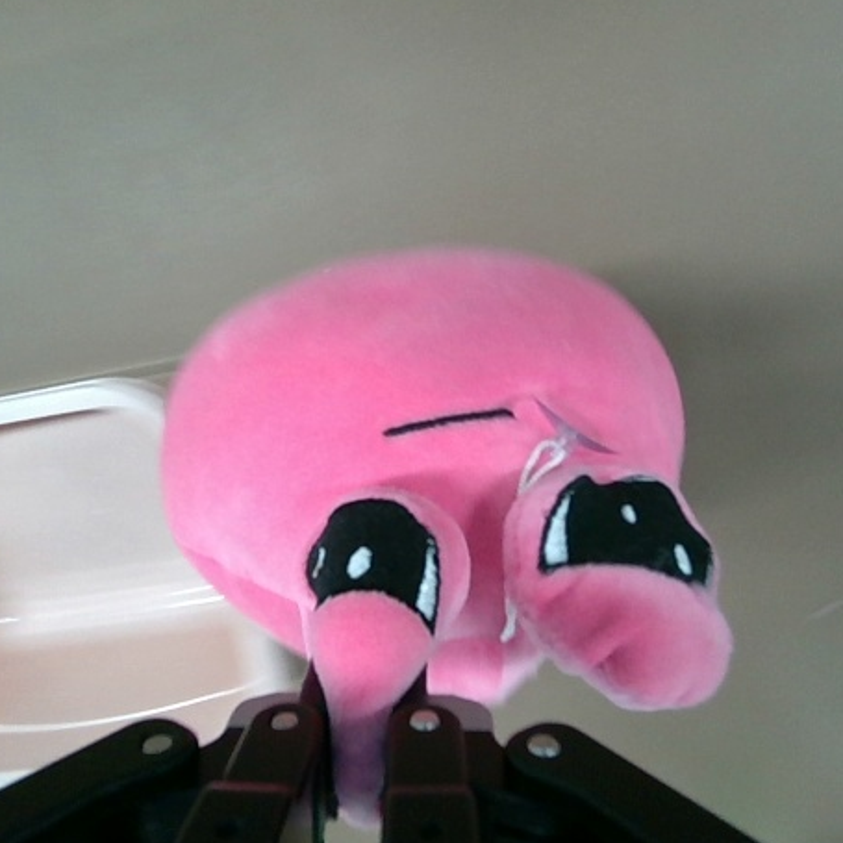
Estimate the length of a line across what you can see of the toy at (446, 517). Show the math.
True span ≈ 14.7 cm
Endpoints: (352, 260), (510, 689)
Span in pixels = sqrt((510 - 352)^2 + (689 - 260)^2) = 457 px
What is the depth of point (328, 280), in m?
0.24
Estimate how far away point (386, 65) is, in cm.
44.0
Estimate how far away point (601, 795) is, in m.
0.10
